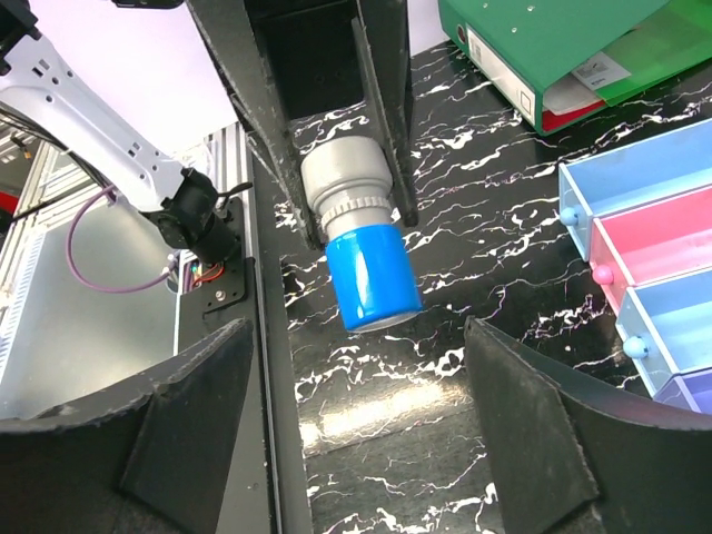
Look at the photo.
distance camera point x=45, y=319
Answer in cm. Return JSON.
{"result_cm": 73.1}

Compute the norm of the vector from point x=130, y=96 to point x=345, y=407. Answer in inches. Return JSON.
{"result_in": 25.8}

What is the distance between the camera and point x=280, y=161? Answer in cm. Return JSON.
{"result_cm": 15.8}

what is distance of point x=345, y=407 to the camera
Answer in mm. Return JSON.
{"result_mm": 468}

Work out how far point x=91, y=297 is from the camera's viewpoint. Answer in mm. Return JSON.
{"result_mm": 716}

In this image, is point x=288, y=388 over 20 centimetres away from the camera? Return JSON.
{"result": true}

